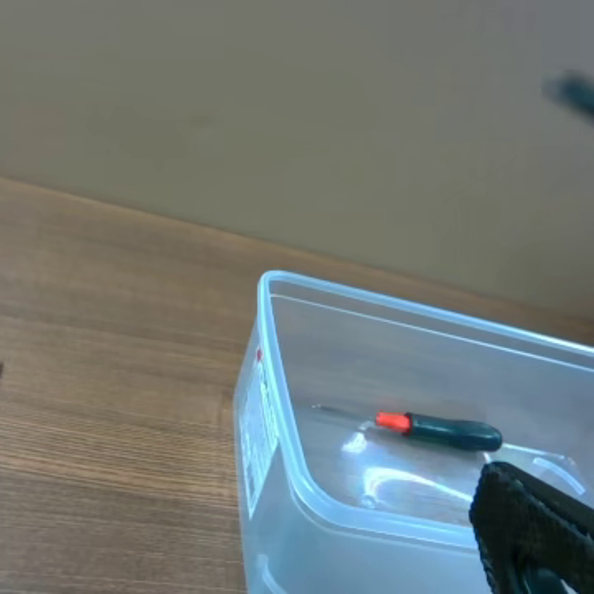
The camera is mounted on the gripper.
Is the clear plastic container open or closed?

The clear plastic container is open at the top.

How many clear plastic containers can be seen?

Just one

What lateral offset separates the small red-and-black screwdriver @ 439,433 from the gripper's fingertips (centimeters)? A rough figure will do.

Right: 15 cm.

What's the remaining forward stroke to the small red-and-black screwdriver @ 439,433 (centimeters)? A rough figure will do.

Roughly 23 cm.

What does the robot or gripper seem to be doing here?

Picking up or putting down a screwdriver in a bin

